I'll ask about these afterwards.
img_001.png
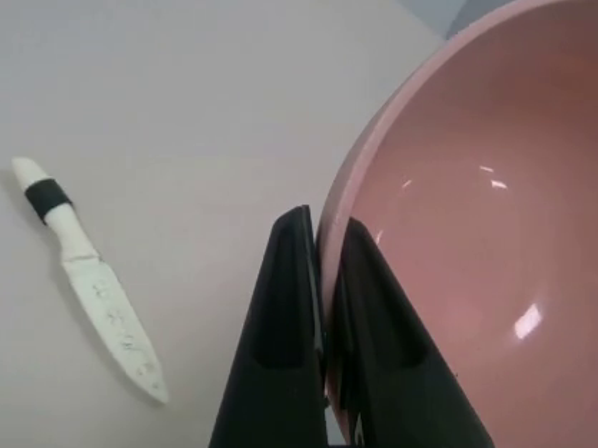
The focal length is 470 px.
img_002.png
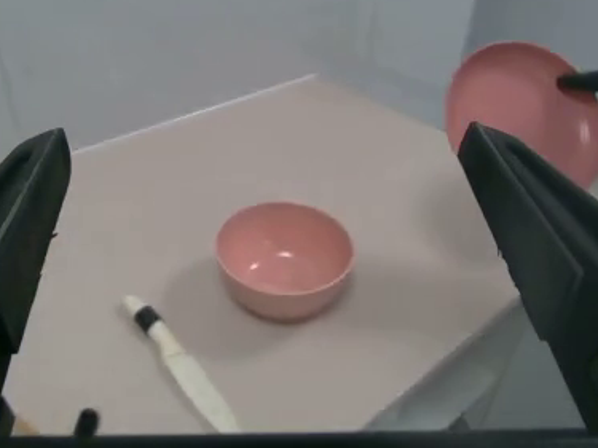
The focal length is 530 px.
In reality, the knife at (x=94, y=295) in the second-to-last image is 2.6 cm wide.
